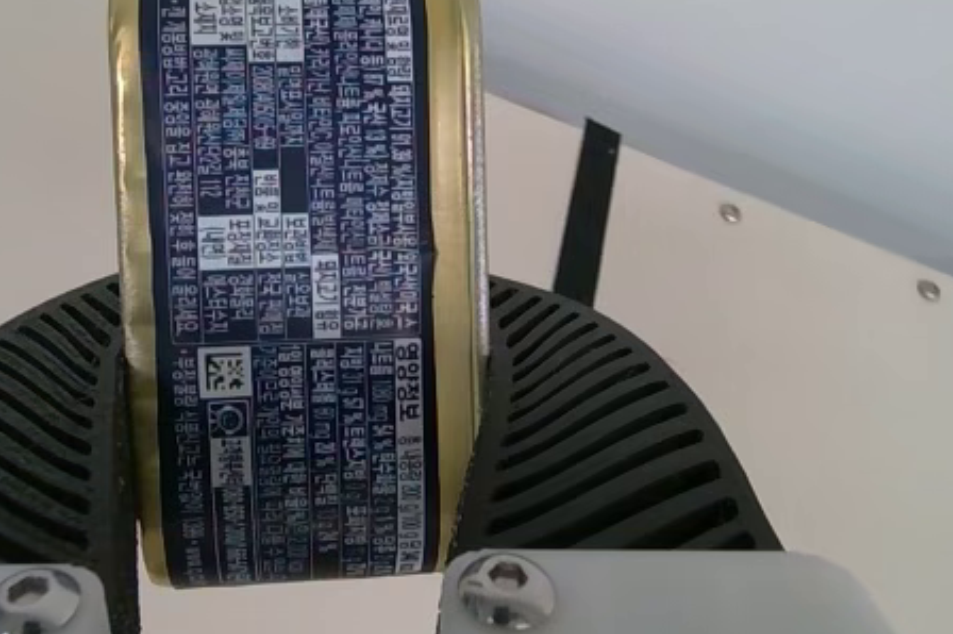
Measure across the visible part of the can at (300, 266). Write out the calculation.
Real span ≈ 4.4 cm
Opposite edges: (122, 276), (483, 257)
Span in the image = √((483 - 122)² + (276 - 257)²) = 361 px
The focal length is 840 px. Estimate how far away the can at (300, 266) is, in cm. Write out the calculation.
Depth = focal length × real span / span in the image = 840 × 4.4 / 361 = 10.2 cm
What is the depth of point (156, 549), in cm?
10.4
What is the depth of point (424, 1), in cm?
10.1
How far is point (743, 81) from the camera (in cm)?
51.5
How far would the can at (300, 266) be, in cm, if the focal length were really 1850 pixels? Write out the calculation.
Depth = focal length × real span / span in the image = 1850 × 4.4 / 361 = 22.5 cm
